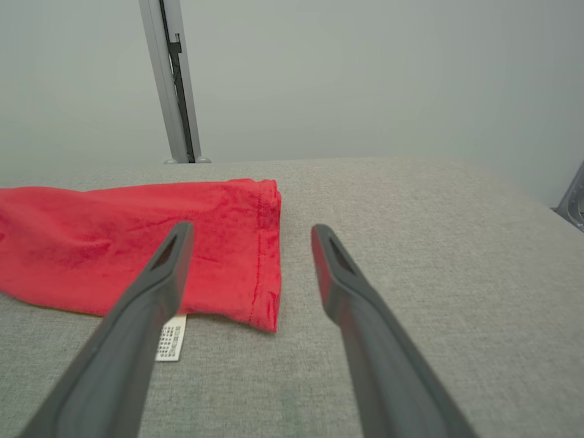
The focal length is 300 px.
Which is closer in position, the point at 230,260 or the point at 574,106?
the point at 230,260

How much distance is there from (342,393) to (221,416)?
0.063 meters

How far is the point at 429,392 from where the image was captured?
61 mm

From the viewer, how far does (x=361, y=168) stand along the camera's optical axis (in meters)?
0.393

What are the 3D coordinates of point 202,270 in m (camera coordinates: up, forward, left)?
(-0.037, 0.210, 0.064)

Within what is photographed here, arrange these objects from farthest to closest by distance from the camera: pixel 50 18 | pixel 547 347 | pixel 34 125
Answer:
pixel 34 125 → pixel 50 18 → pixel 547 347

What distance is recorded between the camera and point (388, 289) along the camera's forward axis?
0.714 ft

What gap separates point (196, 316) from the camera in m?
0.186

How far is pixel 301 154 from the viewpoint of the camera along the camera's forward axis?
2.354 feet

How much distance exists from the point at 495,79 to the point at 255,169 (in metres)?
0.595

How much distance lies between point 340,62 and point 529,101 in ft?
1.423

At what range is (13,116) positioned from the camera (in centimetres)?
57.1

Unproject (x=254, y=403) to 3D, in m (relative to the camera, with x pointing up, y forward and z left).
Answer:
(-0.095, 0.152, 0.019)

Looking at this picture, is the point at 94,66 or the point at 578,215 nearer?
the point at 94,66

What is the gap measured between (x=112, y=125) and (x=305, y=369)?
67.3 cm

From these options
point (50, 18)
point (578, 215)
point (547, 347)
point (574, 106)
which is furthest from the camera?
point (578, 215)

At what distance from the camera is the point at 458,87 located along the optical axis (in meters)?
0.661

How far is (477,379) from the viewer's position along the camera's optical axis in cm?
17.0

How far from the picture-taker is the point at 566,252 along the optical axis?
26.4cm

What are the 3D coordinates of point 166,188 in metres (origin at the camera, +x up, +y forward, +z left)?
(0.027, 0.244, 0.106)

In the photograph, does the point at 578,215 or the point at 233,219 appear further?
the point at 578,215

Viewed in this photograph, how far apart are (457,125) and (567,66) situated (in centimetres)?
23.6

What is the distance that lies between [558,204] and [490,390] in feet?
3.011
